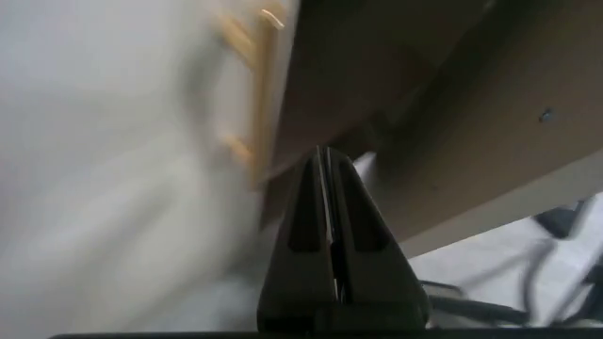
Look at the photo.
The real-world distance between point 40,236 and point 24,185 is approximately 6.4 centimetres.
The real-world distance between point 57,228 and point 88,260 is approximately 7.7 centimetres.
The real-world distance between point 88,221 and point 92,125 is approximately 10.5 centimetres.
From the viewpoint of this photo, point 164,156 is 25.0 centimetres away.
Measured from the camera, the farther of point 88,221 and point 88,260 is point 88,260.
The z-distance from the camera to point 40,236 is 22.1 centimetres.
